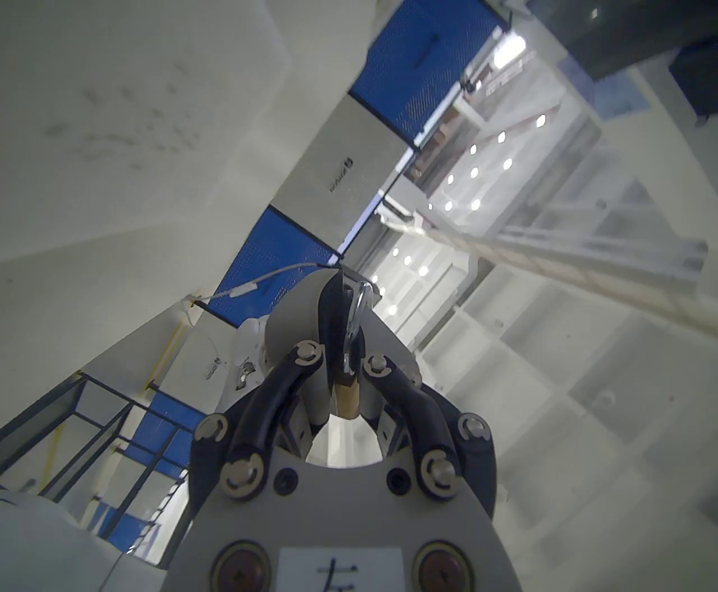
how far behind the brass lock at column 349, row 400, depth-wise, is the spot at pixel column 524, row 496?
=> 3.28 meters.
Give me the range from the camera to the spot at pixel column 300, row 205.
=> 2.75 meters.
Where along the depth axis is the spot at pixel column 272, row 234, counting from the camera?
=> 2.91 meters.
